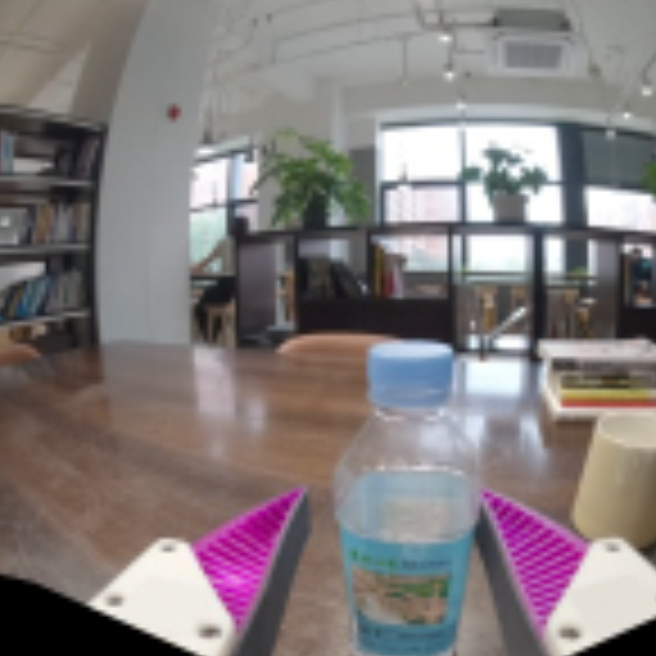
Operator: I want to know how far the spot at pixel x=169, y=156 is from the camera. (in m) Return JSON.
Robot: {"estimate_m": 2.78}
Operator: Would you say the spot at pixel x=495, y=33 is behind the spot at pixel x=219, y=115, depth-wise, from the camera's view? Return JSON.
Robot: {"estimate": false}
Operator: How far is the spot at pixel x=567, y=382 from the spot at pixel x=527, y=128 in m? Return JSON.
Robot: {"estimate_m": 6.24}
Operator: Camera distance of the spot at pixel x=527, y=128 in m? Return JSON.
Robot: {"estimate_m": 5.10}
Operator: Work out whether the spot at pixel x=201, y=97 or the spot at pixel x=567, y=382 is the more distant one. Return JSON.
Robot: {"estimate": "spot at pixel x=201, y=97"}
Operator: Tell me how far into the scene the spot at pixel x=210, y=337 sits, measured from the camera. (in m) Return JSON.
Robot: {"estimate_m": 3.56}
